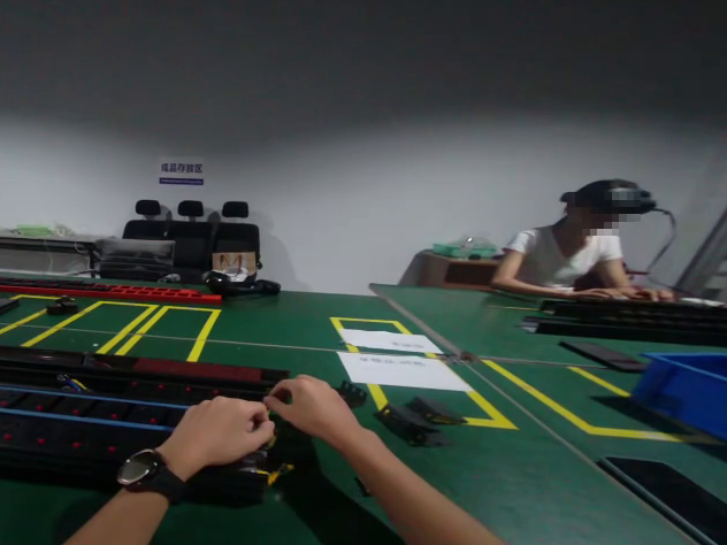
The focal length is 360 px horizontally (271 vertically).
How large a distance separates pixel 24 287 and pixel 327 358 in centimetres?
99.8

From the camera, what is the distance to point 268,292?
1251mm

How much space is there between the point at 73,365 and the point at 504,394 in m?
0.77

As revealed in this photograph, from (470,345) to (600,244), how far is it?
1.26 m

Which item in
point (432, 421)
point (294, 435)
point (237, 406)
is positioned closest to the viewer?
point (237, 406)

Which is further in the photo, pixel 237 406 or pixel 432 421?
pixel 432 421

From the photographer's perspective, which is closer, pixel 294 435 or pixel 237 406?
pixel 237 406

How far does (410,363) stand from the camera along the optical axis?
84.9 centimetres

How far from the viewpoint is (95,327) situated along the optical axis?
0.70 metres

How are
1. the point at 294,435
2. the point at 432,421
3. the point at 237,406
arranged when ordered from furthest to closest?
the point at 432,421
the point at 294,435
the point at 237,406

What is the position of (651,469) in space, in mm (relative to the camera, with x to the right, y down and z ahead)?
(352, 348, 620)

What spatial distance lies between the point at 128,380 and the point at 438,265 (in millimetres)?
3198

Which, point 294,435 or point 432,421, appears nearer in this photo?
point 294,435

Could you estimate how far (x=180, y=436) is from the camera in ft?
1.05

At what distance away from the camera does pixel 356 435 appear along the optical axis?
409 millimetres

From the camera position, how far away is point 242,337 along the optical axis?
0.81 m

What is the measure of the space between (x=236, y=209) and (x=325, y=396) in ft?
9.31

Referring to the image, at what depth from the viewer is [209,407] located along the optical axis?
1.179 feet

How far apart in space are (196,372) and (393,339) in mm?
559

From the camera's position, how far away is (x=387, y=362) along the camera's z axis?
2.704 ft

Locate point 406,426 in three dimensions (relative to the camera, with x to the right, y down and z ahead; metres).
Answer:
(0.062, 0.299, 0.565)

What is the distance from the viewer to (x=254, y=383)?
52.6 cm

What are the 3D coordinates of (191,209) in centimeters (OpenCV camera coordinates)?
(-141.3, -76.1, 290.9)
